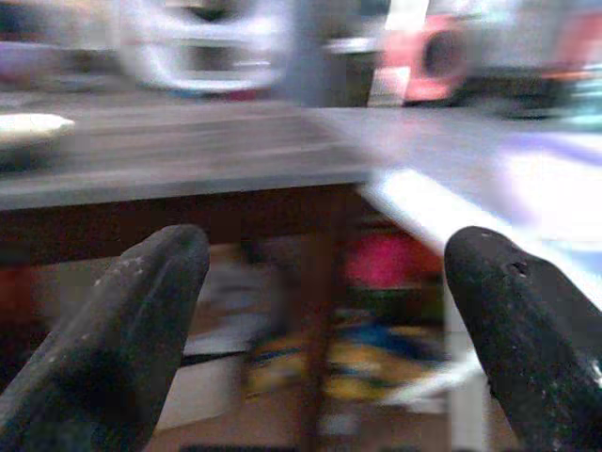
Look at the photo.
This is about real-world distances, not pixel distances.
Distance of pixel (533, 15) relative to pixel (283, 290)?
84.3 centimetres
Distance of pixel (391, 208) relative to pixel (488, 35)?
72.3 centimetres
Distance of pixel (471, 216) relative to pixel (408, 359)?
68.0 centimetres
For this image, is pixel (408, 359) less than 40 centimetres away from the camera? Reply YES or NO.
NO
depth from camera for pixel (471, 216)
32.0 centimetres
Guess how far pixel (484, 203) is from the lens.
34.3 centimetres
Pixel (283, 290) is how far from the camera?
85.8 centimetres
